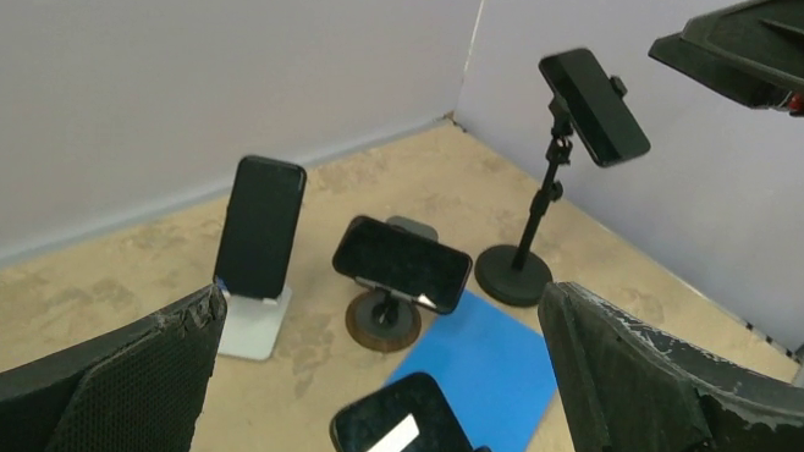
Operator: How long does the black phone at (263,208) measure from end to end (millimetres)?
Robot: ~147 mm
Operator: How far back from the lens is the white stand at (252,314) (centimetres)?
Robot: ~61.0 cm
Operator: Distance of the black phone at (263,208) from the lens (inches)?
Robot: ~22.1 in
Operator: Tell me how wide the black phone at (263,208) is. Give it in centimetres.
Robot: ~7.3 cm
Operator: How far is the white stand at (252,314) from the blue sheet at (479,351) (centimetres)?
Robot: ~27.2 cm
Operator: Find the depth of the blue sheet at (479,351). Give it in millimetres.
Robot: ~631 mm
